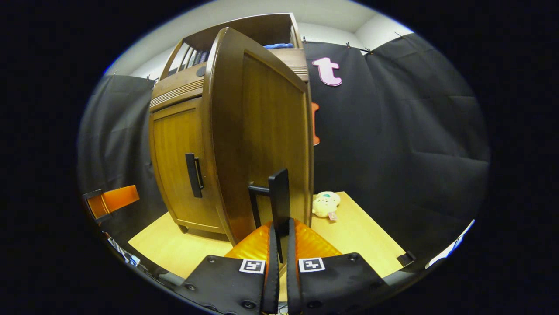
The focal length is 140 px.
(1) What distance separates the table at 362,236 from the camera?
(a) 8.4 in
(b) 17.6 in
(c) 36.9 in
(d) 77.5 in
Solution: (b) 17.6 in
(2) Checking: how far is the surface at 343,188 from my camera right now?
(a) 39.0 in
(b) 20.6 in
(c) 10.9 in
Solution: (a) 39.0 in
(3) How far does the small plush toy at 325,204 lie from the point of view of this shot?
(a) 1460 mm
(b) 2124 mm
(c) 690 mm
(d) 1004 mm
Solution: (c) 690 mm
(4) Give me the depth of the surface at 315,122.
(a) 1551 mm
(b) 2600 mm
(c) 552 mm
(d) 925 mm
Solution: (d) 925 mm
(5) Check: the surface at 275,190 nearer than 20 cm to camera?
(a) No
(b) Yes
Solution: (b) Yes
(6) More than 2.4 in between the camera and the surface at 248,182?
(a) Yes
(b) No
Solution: (a) Yes
